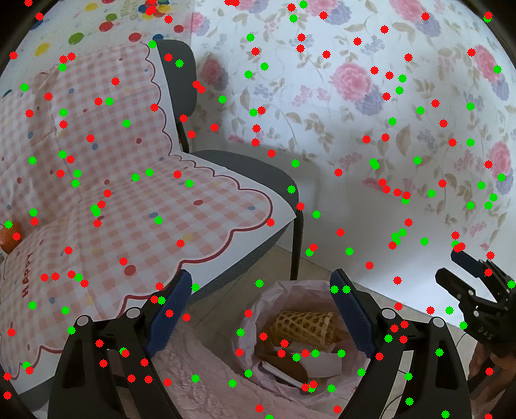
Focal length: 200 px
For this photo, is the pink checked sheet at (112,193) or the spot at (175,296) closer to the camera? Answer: the spot at (175,296)
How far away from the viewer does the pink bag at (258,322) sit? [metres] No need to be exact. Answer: 0.36 metres
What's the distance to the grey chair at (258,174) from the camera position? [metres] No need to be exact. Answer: 0.37 metres
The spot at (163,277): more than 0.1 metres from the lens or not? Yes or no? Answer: yes
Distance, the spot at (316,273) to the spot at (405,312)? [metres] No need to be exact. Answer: 0.45 metres
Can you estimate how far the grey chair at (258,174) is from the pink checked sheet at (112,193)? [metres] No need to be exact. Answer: 0.30 metres
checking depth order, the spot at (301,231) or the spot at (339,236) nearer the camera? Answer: the spot at (301,231)
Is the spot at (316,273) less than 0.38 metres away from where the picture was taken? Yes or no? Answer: no
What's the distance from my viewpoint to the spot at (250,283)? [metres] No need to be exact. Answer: 0.73 metres
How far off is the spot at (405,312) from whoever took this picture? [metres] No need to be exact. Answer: 0.60 metres
